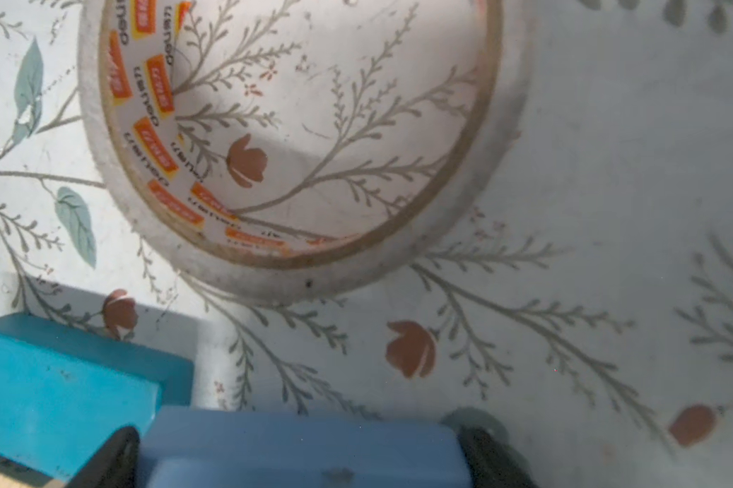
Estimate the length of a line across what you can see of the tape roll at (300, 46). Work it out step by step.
Physical span ≈ 9.0 cm
Opposite edges: (79, 77), (526, 2)
Span in pixels = √((526 - 79)² + (77 - 2)²) = 453 px
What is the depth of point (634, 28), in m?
0.09
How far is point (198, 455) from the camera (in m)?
0.08
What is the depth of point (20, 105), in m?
0.14
